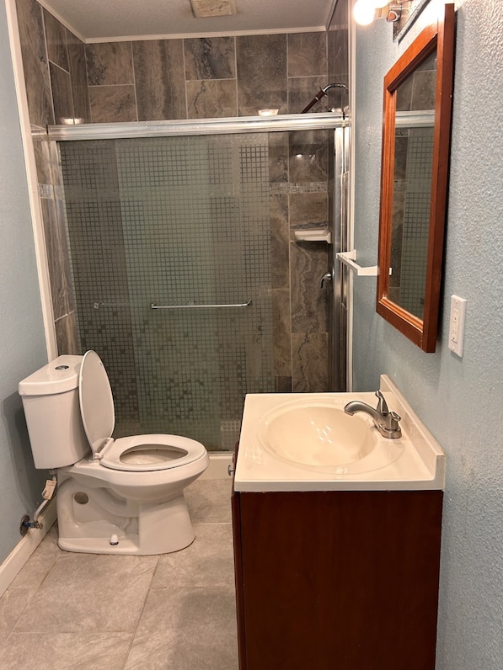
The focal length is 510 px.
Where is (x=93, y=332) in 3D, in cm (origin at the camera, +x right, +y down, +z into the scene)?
(-88, -2, 283)

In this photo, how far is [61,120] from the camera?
2.68m

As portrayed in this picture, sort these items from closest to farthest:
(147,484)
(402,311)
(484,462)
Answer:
(484,462)
(402,311)
(147,484)

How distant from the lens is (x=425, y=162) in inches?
46.5

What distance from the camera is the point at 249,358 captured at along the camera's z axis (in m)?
2.89

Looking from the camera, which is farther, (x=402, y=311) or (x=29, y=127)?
(x=29, y=127)

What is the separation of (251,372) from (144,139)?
4.52ft

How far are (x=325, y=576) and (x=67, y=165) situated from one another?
2345mm

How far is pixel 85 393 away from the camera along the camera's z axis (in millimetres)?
2208

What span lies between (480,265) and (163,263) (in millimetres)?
2063

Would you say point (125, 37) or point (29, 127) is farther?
point (125, 37)

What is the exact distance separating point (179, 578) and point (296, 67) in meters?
2.78

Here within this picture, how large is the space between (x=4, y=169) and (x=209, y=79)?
4.65 feet

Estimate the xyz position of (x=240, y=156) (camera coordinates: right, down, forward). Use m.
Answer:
(-0.06, -0.94, 2.66)

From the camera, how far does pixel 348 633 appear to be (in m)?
1.25

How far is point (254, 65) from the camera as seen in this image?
2.97 meters

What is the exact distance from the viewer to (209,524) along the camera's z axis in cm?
250

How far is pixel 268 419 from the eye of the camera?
5.15 ft

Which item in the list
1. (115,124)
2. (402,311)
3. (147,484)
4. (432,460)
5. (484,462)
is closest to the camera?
(484,462)

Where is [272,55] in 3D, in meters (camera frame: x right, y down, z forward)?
(0.12, -1.64, 2.96)

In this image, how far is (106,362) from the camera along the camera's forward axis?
2.87m

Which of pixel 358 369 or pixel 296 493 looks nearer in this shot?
pixel 296 493

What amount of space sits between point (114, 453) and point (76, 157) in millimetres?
1529
